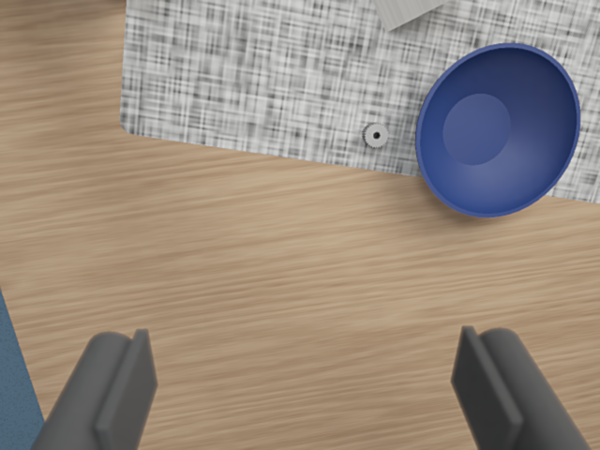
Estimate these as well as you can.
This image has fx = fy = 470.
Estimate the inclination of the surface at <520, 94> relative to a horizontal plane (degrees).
38°
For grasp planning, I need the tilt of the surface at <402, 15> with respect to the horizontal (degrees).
54°
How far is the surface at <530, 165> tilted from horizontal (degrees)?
44°
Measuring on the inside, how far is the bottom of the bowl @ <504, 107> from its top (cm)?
5 centimeters
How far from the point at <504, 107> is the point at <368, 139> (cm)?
16 centimeters
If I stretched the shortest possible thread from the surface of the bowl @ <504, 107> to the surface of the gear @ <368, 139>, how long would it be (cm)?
3 centimeters
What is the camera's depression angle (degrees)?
72°
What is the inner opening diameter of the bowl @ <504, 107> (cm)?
17 centimeters
